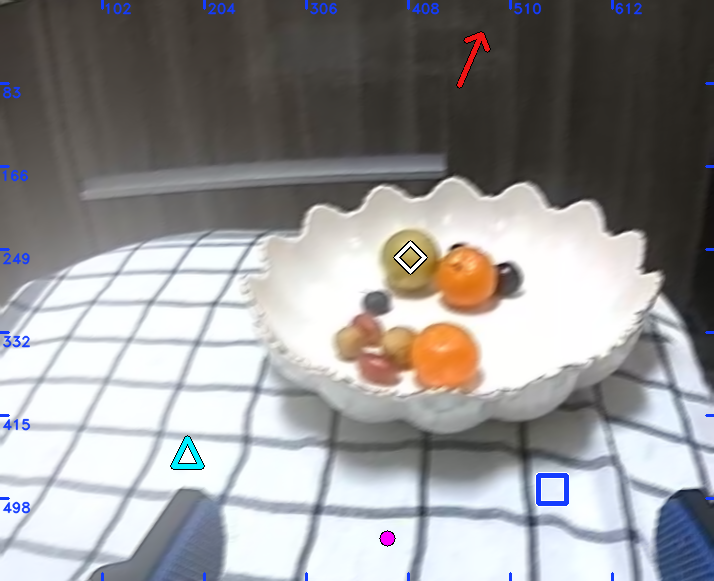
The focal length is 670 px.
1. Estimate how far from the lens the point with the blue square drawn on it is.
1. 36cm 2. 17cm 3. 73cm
1
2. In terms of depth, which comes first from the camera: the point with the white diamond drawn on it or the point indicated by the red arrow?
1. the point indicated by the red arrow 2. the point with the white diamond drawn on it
2
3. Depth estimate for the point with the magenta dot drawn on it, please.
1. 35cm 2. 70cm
1
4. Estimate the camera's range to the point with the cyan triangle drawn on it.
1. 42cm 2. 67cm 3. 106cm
1
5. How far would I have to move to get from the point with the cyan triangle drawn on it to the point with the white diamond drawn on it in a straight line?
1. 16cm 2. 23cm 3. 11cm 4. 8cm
2
